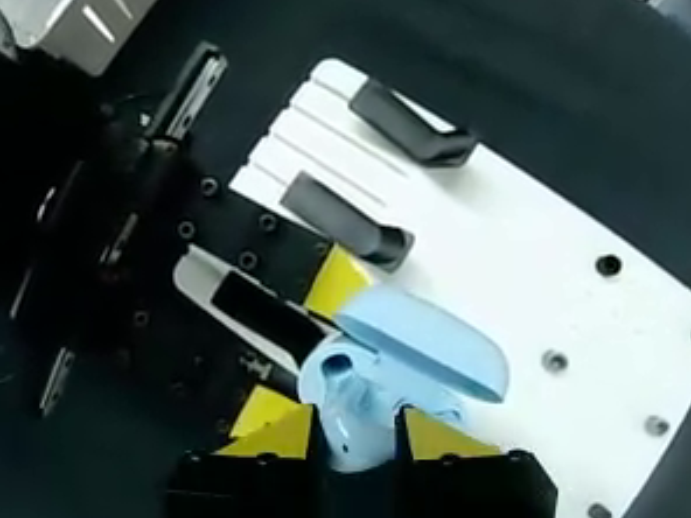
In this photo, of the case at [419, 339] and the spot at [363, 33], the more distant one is the spot at [363, 33].
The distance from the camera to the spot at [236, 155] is 27.7 cm.
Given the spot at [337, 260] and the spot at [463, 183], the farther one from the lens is the spot at [463, 183].
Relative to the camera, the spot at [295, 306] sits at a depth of 13.6 cm.
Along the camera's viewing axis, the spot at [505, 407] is 24.3 cm out.
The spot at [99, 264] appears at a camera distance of 13.6 cm.
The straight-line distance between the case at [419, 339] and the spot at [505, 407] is 15.9 cm.
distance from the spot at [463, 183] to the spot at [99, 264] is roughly 18.9 cm
